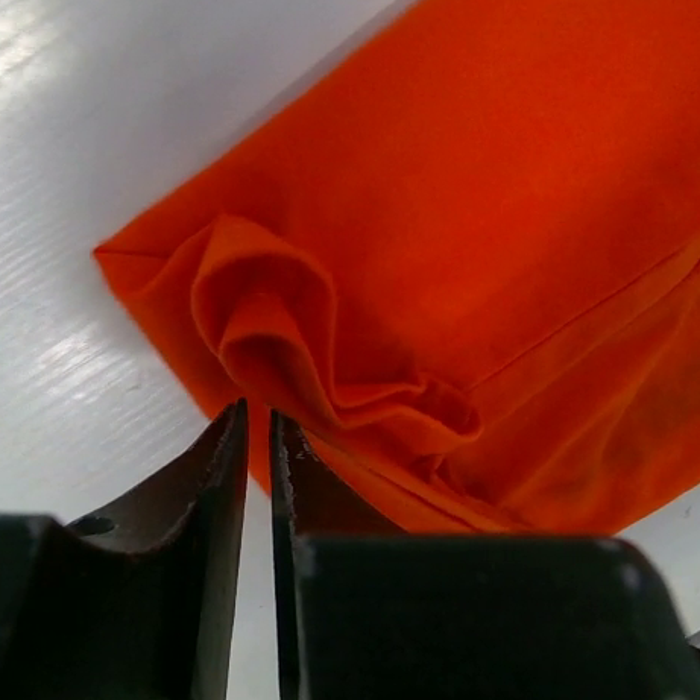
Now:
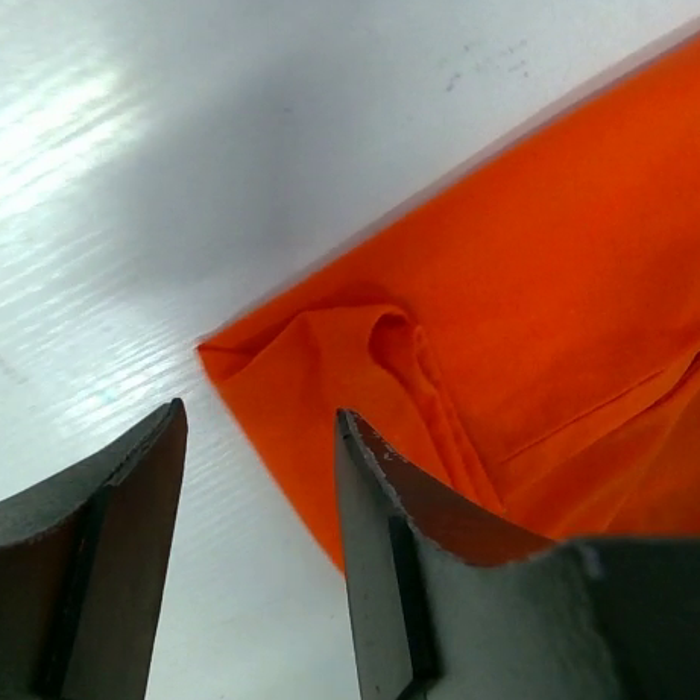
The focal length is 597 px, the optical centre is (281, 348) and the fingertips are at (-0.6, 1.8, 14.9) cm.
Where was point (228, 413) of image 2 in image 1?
[146, 341]
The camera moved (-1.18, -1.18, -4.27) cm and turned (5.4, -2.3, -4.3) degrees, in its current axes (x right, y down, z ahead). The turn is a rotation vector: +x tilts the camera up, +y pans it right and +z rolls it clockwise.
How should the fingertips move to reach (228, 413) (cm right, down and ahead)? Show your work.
In image 1: (146, 341)
Lens distortion: small
With the camera's turn undone = (146, 341) rotated by (-5.4, 2.3, 4.3) degrees = (169, 388)
Disparity in x = 169 - 228 = -59 px
Pixels from centre = 169 - 281 = -112 px
Depth = (focal length * move right - pixels from centre * move ahead) / disparity = (597 * (-1.18) - (-112) * (-4.27)) / (-59) = (-704.46 - 478.24) / (-59) = -1182.7 / (-59) = 20.0 cm
Right of the camera = (x - centre x) * depth / focal length = (228 - 281) * 20.0 / 597 = -1.8 cm
Down from the camera = (y - centre y) * depth / focal length = (413 - 348) * 20.0 / 597 = 2.2 cm
Offset = (right, down, depth) - fingertips = (-1.8, 2.2, 20.0) - (-0.6, 1.8, 14.9) = (-1.2, 0.4, 5.1) cm
Between the fingers? no
